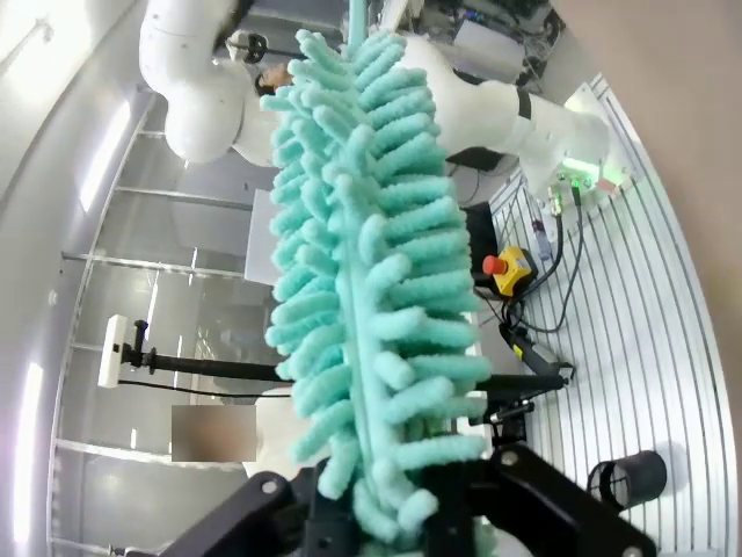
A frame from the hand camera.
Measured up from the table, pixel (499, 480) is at 50 centimetres.
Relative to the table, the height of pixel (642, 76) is 14 centimetres.
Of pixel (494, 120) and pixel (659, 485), pixel (659, 485) is lower.
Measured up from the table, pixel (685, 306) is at 0 centimetres.
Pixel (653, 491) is 3 centimetres above the table.
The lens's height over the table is 56 centimetres.
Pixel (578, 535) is 49 centimetres above the table.
